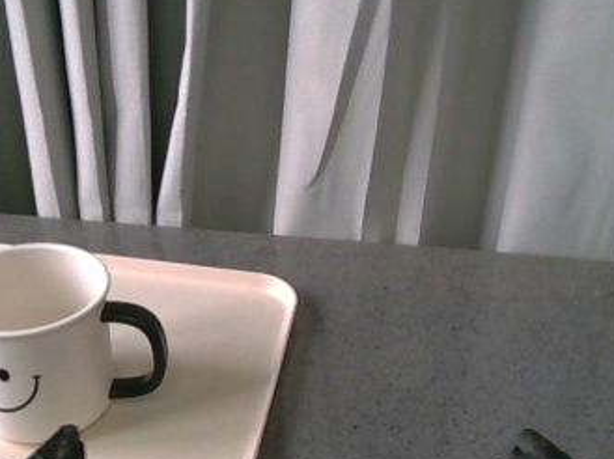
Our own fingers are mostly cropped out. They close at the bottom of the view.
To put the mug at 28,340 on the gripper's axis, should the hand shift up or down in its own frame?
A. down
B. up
A
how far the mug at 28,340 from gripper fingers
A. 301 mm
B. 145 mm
A
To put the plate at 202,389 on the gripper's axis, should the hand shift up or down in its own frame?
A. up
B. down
B
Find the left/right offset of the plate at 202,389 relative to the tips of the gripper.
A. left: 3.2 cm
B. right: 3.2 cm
A
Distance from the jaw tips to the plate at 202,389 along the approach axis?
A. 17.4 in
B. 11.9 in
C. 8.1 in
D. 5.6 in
B
